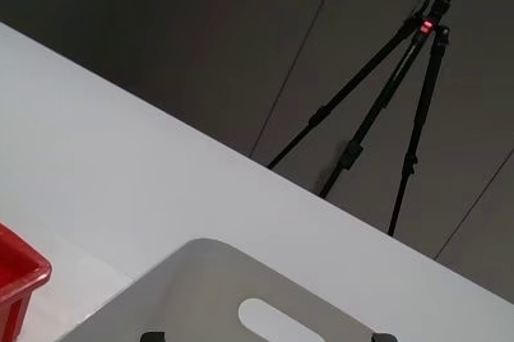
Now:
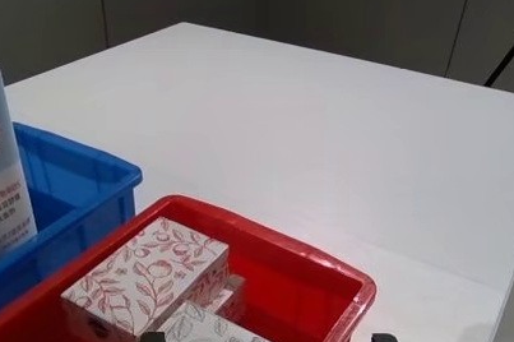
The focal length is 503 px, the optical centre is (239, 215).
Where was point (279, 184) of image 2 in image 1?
[25, 185]
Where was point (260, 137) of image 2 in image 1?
[25, 141]
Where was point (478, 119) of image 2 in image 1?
[227, 179]
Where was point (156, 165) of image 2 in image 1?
out of view
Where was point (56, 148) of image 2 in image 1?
out of view
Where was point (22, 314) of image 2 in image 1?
out of view
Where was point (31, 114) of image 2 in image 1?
out of view
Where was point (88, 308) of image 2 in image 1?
out of view
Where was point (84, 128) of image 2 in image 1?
out of view
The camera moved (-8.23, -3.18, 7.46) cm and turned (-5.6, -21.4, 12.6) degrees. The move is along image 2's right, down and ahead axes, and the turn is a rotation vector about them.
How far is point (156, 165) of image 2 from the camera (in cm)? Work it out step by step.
Match in image 1: out of view, so can't triangulate
Depth: about 63.9 cm
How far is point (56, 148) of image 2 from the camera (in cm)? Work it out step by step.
Match in image 1: out of view, so can't triangulate
Depth: about 49.6 cm
